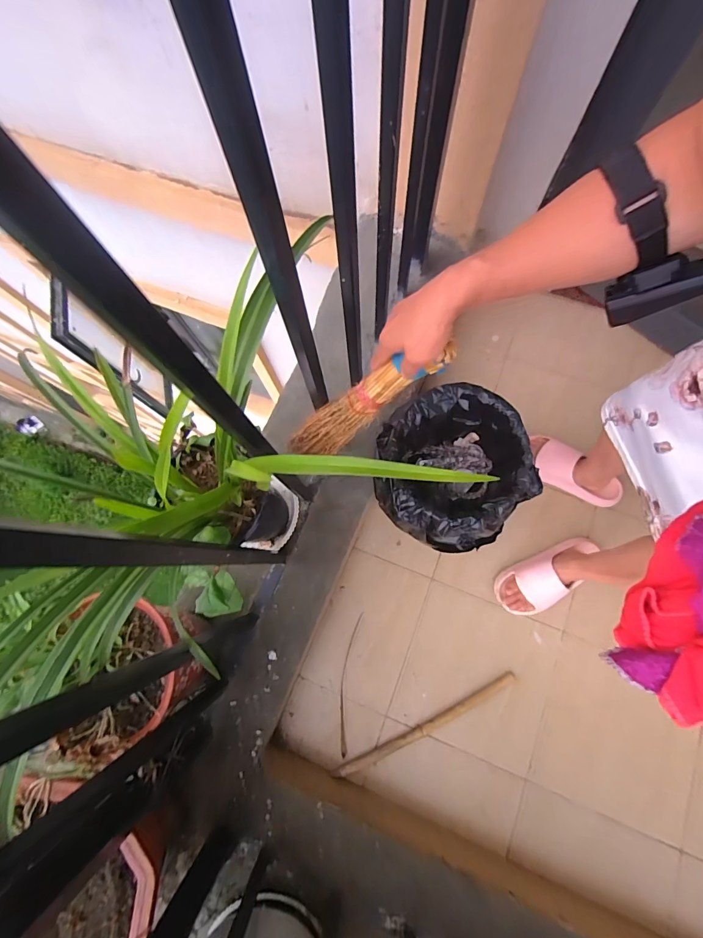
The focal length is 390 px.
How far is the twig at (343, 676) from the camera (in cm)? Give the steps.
Edges: (359, 614), (341, 764)
Physical size parallel to the image plane ≈ 32.5 cm
Size in pixels = √((359 - 341)² + (764 - 614)²) = 151 px
Depth = focal length × physical size / size in pixels = 390 × 32.5 / 151 = 83.9 cm
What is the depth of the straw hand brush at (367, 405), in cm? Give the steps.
Edges: (313, 455), (449, 345)
Physical size parallel to the image plane ≈ 24.9 cm
Size in pixels = √((449 - 313)² + (455 - 345)²) = 175 px
Depth = focal length × physical size / size in pixels = 390 × 24.9 / 175 = 55.5 cm
